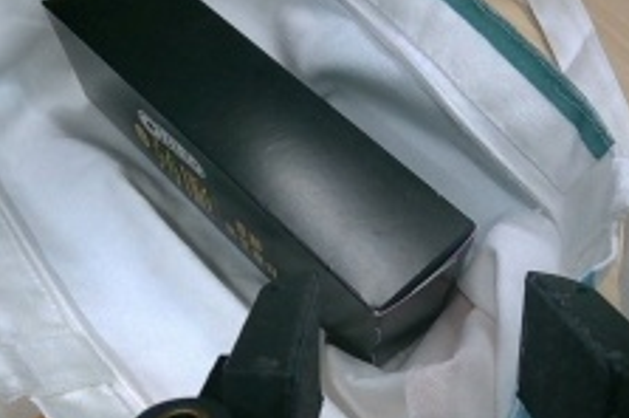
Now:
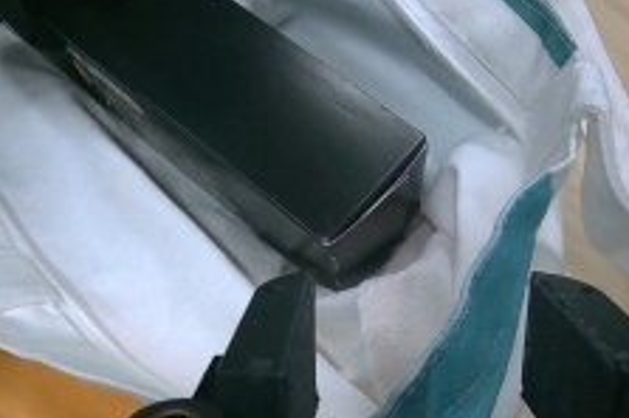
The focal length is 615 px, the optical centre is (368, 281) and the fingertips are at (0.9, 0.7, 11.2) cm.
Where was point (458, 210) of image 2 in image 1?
[499, 292]
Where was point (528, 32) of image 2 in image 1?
[566, 124]
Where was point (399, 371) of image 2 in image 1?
out of view
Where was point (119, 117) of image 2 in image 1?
[173, 183]
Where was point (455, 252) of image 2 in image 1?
[497, 336]
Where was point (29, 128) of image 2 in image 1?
[79, 203]
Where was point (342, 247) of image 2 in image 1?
[388, 319]
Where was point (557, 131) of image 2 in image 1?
[597, 224]
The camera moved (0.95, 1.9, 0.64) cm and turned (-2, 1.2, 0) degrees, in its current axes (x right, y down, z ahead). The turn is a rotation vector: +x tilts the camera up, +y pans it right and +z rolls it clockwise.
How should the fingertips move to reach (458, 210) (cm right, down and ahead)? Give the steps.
Match in image 1: (499, 292)
Lens distortion: small
Corrected for the turn = (499, 292) rotated by (2, -1.2, 0) degrees = (486, 271)
Disparity in y = 271 - 210 = 61 px
Pixels from centre = 271 - 281 = -10 px
Depth = (focal length × move down - pixels from centre × move ahead) / disparity = (615 × 1.9 - (-10) × 0.64) / 61 = (1168.5 - (-6.4)) / 61 = 1174.9 / 61 = 19.3 cm
Right of the camera = (x - centre x) × depth / focal length = (458 - 368) × 19.3 / 615 = 2.8 cm
Down from the camera = (y - centre y) × depth / focal length = (210 - 281) × 19.3 / 615 = -2.2 cm
From the fingertips = (right, down, depth) - fingertips = (2.8, -2.2, 19.3) - (0.9, 0.7, 11.2) = (1.9, -2.9, 8.1) cm
If I closed now, would that point be between the fingertips? no
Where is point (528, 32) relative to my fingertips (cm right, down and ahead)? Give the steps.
Match in image 1: (566, 124)
Lens distortion: small
Corrected for the turn = (566, 124) rotated by (2, -1.2, 0) degrees = (554, 102)
Disparity in y = 102 - 32 = 70 px
Pixels from centre = 102 - 281 = -179 px
Depth = (focal length × move down - pixels from centre × move ahead) / disparity = (615 × 1.9 - (-179) × 0.64) / 70 = (1168.5 - (-114.56)) / 70 = 1283.06 / 70 = 18.3 cm
Right of the camera = (x - centre x) × depth / focal length = (528 - 368) × 18.3 / 615 = 4.8 cm
Down from the camera = (y - centre y) × depth / focal length = (32 - 281) × 18.3 / 615 = -7.4 cm
From the fingertips = (right, down, depth) - fingertips = (4.8, -7.4, 18.3) - (0.9, 0.7, 11.2) = (3.9, -8.1, 7.1) cm
If I closed now, would that point be between the fingertips? no
